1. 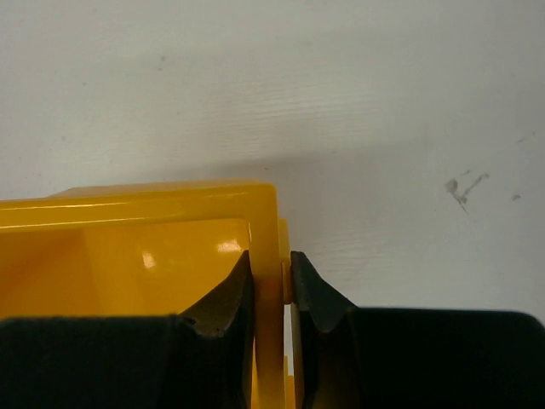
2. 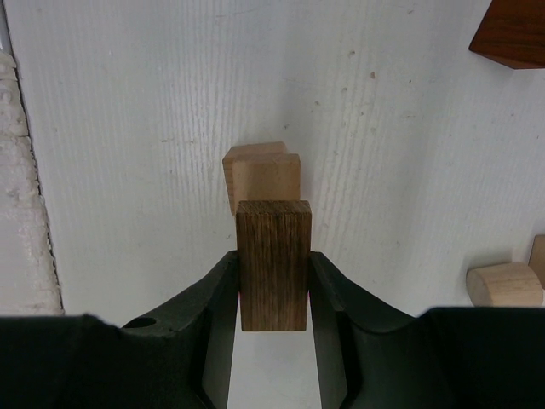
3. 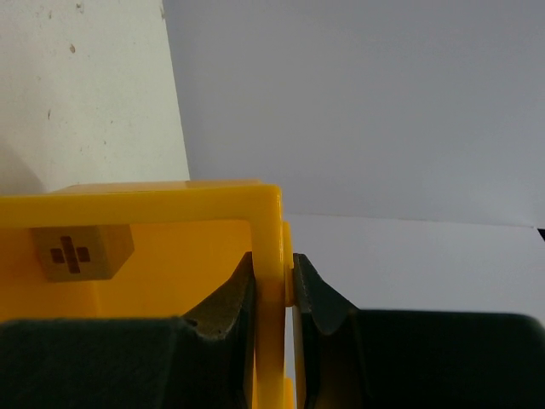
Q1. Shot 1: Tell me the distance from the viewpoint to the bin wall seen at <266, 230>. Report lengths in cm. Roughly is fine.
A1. 11 cm

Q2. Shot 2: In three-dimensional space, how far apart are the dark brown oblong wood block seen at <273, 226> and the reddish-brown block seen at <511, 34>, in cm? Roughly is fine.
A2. 15 cm

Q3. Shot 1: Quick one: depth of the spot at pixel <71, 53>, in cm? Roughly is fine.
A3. 25 cm

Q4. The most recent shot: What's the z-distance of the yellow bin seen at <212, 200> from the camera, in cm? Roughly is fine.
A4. 10 cm

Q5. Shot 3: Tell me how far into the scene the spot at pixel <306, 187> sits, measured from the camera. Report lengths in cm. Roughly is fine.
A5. 70 cm

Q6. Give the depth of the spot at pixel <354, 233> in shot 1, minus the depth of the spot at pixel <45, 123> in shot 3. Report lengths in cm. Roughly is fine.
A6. 13 cm

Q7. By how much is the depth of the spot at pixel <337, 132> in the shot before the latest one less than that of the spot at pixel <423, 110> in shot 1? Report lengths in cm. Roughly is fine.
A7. 7 cm

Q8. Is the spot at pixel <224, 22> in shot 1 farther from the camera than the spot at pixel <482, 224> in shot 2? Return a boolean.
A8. True

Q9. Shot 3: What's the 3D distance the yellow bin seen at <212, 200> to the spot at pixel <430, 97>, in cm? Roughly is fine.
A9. 56 cm

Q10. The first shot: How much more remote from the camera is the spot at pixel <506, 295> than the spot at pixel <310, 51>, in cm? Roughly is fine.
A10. 4 cm

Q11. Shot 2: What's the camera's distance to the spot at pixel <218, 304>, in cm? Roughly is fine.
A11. 9 cm

